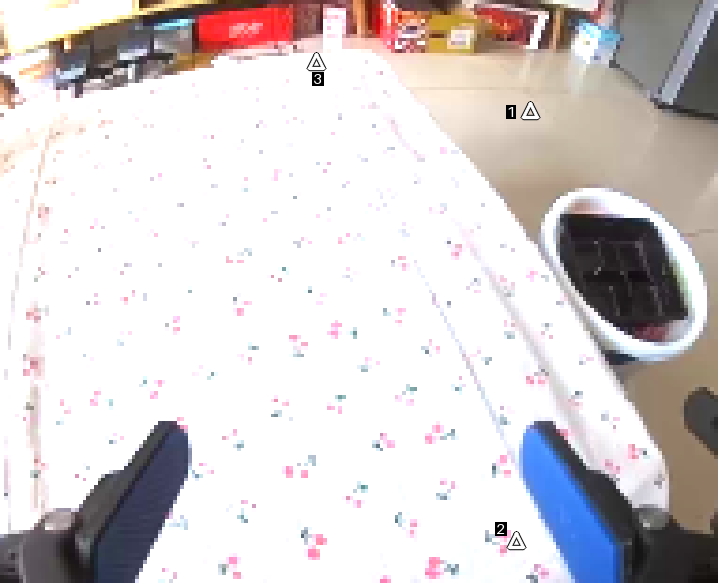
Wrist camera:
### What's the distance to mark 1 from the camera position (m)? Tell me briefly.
By my estimate, mark 1 is 1.06 metres from the camera.

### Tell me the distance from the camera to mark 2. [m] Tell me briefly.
The distance from the camera to mark 2 is 0.20 metres.

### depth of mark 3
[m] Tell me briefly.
Measured from the camera, mark 3 is 0.46 metres away.

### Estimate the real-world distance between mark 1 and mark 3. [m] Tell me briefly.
The distance separating mark 1 and mark 3 is roughly 0.82 metres.

